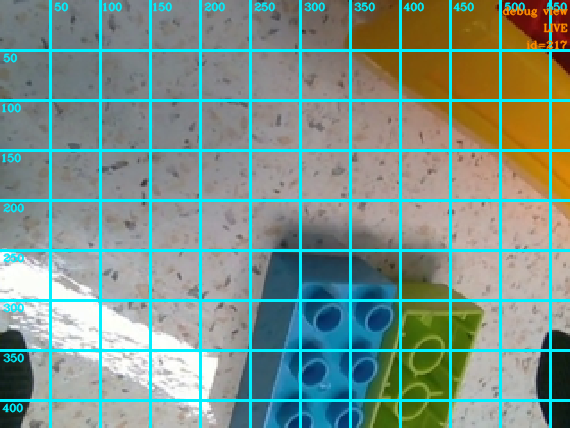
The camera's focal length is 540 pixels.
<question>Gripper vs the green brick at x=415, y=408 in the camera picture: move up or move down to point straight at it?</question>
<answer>Pointing the TCP at the green brick at x=415, y=408 means moving it in the image down.</answer>
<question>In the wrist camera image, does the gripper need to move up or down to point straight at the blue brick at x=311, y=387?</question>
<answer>To line up on the blue brick at x=311, y=387, the camera view shows the gripper should go down.</answer>
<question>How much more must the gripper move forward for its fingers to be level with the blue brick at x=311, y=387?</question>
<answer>Along the gripper's pointing direction, the blue brick at x=311, y=387 lies ahead of the fingertips by 3.2 cm.</answer>
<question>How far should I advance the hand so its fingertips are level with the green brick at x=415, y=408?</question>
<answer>The along-axis distance from the fingertips to the green brick at x=415, y=408 works out to 4.6 cm.</answer>
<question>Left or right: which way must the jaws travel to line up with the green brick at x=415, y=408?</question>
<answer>The lateral correction needed for the green brick at x=415, y=408 is to the right.</answer>
